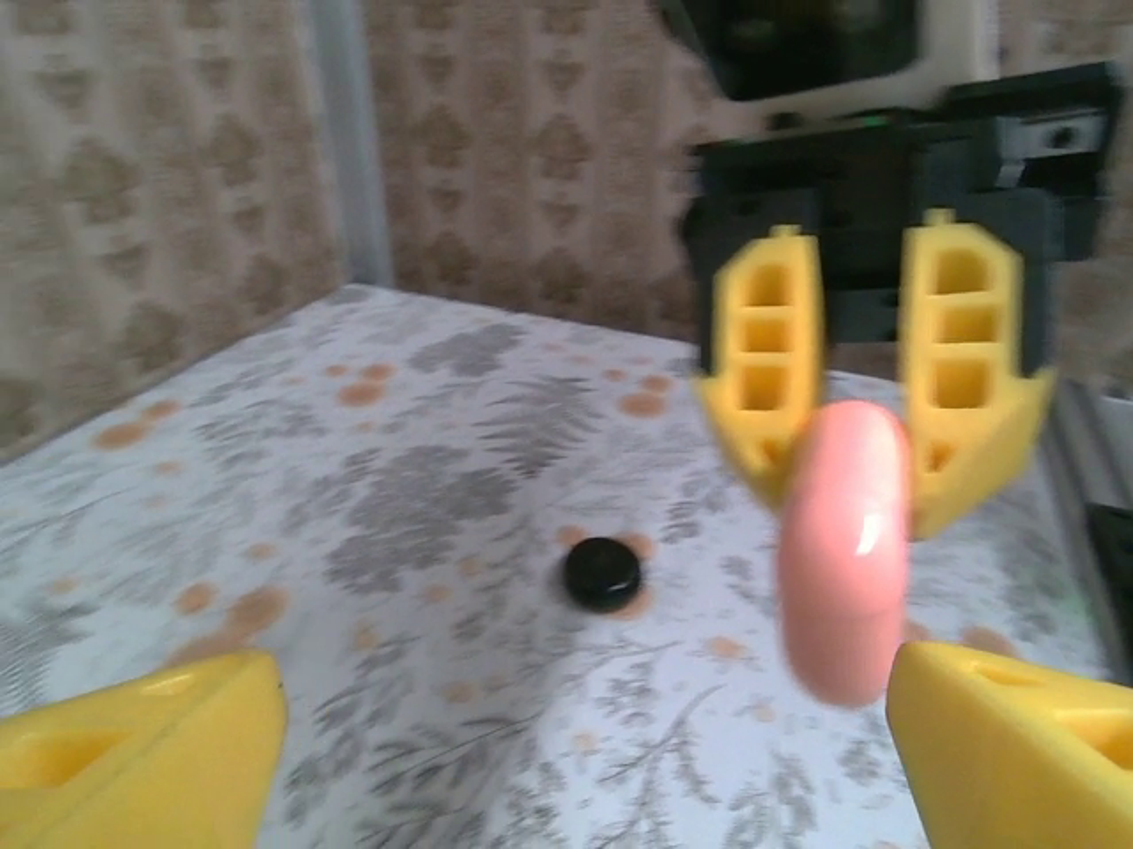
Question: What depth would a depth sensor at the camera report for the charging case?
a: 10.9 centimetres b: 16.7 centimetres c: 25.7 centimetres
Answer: a: 10.9 centimetres

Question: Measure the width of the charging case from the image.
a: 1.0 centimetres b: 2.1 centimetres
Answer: b: 2.1 centimetres

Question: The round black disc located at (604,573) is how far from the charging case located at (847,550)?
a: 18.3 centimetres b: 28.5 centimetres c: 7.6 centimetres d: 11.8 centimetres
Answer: b: 28.5 centimetres

